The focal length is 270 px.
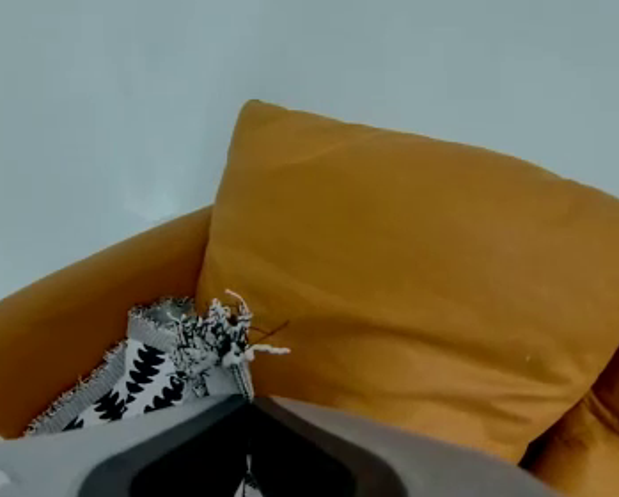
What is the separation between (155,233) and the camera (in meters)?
0.410

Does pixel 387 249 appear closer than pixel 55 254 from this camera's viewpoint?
Yes

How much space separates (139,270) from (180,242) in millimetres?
85

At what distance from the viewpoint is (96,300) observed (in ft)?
0.995

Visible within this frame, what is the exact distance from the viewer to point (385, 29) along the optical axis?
31.3 centimetres

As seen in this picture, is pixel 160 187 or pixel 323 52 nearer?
pixel 323 52

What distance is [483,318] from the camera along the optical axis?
0.190 metres

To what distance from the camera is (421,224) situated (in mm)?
216

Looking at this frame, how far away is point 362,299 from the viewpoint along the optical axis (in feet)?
0.771

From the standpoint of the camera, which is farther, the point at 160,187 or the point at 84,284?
the point at 160,187

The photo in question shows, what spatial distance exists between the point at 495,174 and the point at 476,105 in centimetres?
15.8

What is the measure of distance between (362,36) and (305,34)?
98 mm

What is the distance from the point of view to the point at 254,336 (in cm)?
30.3

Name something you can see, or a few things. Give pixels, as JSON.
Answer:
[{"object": "fringe", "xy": [197, 336]}]

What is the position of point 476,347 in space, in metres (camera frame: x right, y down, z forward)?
(0.132, 0.073, 0.192)

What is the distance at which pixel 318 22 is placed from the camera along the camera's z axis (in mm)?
354

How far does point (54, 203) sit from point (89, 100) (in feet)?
1.274

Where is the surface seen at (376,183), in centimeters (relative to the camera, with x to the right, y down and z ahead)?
(6.0, -5.7, 23.8)
